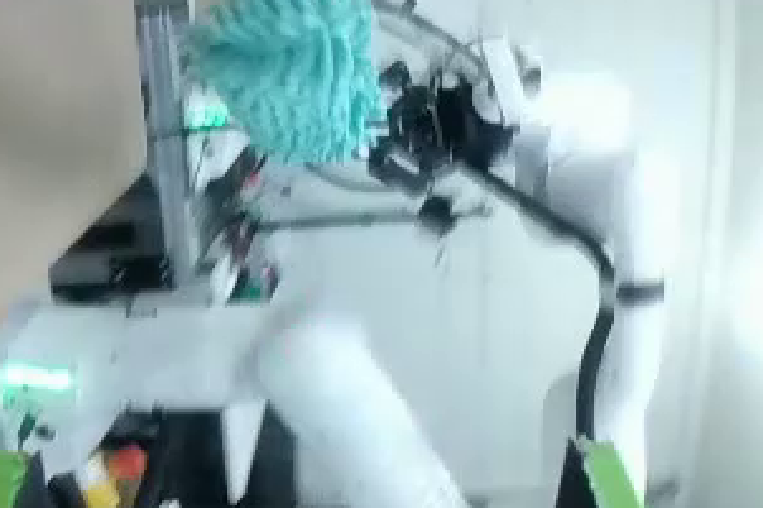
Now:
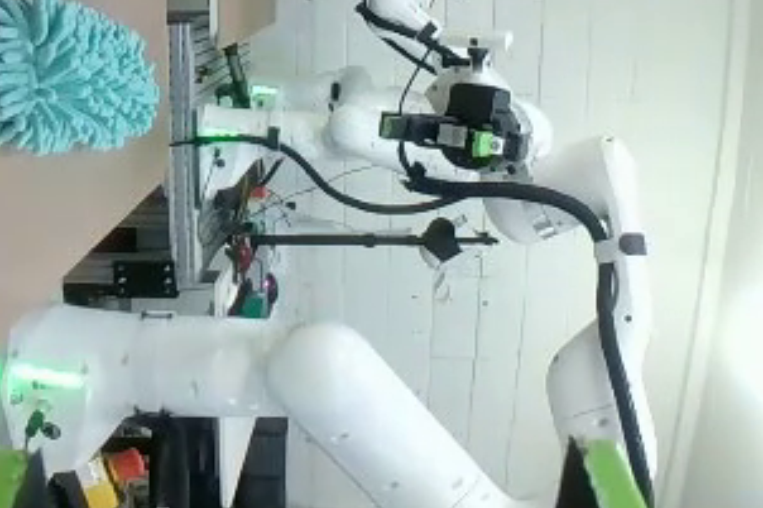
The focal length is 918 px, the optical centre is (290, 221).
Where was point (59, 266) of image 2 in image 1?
[38, 269]
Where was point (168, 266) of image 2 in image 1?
[163, 260]
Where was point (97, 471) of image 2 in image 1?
[94, 470]
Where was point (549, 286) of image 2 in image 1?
[550, 255]
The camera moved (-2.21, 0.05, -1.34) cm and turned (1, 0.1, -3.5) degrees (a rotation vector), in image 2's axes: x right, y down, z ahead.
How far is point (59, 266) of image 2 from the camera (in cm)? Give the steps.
Same point in image 1: (38, 269)
Lens distortion: too large to triangulate
Depth: about 71.9 cm
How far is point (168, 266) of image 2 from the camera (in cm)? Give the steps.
Same point in image 1: (163, 260)
Lens distortion: small
Corrected for the turn = (163, 260) rotated by (-1, -0.1, 3.5) degrees = (159, 268)
Parallax in x = 159 - 168 = -9 px, too small to triangulate
Depth: about 205.6 cm
